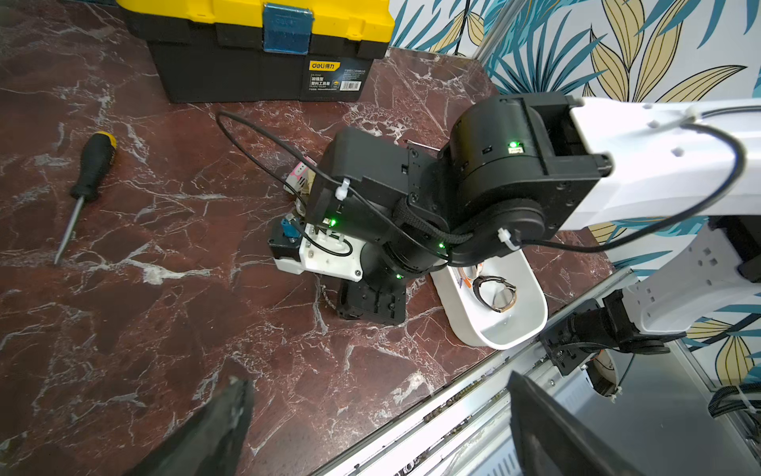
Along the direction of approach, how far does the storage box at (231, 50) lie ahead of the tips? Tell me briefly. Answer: Something like 37 cm.
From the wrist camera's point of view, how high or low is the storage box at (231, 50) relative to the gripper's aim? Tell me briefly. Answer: Nudge it 14 cm up.
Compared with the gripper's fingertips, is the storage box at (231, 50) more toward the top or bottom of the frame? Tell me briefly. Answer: The storage box at (231, 50) is closer to the top edge than the gripper's fingertips.
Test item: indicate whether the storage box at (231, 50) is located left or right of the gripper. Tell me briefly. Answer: The answer is left.
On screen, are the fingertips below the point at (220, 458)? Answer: No.
